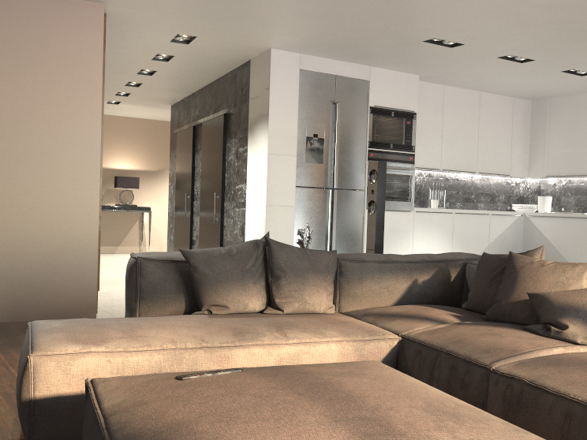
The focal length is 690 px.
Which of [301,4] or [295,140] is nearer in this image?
[301,4]

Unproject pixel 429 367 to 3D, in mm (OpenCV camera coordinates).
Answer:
(565, 615, 2847)

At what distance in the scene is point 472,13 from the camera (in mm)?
5308

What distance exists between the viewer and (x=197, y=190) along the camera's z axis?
9.46 m

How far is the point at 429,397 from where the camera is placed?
1.95 m

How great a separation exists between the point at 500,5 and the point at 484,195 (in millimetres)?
4416

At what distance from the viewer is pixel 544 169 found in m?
8.92

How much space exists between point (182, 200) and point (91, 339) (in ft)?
24.4

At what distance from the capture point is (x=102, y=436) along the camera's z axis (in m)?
1.77

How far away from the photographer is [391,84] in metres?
7.61

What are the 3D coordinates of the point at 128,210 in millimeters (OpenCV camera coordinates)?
(-2923, -159, 12538)

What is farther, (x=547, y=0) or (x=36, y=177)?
(x=36, y=177)

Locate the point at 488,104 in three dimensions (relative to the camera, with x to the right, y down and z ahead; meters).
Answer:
(2.49, -1.47, 8.73)

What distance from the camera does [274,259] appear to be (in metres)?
3.43

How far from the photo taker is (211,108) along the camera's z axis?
8.87 m

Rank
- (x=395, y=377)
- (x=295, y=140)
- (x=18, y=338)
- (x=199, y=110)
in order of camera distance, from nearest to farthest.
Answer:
(x=395, y=377) → (x=18, y=338) → (x=295, y=140) → (x=199, y=110)

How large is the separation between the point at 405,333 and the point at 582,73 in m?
5.38

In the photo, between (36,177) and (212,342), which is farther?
(36,177)

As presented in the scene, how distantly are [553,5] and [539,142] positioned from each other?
424 cm

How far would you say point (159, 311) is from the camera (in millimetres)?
3439

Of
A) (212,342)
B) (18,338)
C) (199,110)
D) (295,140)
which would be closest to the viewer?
(212,342)

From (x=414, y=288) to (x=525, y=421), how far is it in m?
1.65

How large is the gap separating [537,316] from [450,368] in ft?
1.80
